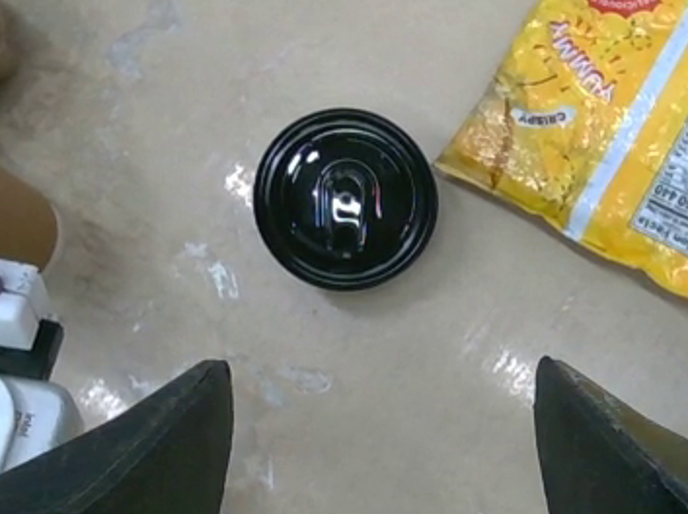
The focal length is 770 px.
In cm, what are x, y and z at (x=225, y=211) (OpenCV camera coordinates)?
(-6.8, -2.6, 44.9)

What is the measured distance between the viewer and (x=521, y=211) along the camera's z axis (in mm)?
406

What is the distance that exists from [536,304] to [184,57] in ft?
0.851

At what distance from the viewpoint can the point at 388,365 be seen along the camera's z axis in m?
0.406

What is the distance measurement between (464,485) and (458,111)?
0.201 meters

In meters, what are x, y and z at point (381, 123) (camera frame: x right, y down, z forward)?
(0.019, -0.066, 0.382)

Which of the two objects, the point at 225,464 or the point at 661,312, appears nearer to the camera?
the point at 225,464

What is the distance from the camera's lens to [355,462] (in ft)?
1.310

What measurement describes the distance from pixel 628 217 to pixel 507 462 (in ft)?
0.446

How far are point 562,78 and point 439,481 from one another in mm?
216

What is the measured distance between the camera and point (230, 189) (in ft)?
1.477

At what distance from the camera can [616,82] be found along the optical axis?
1.243 feet

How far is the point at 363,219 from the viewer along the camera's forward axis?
1.269ft

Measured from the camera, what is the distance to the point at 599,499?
10.1 centimetres

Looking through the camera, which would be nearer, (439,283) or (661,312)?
(661,312)

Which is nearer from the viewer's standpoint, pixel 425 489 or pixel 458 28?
pixel 425 489

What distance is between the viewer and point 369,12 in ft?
1.486

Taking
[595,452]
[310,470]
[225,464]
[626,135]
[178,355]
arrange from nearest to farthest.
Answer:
[595,452], [225,464], [626,135], [310,470], [178,355]

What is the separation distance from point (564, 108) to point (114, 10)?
291 millimetres

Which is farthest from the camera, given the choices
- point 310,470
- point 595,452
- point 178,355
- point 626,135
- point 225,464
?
point 178,355

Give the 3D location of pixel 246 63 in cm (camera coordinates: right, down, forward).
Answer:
(-5.8, -11.6, 46.6)

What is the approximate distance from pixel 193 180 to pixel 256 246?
0.189 feet

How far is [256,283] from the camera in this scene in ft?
1.425
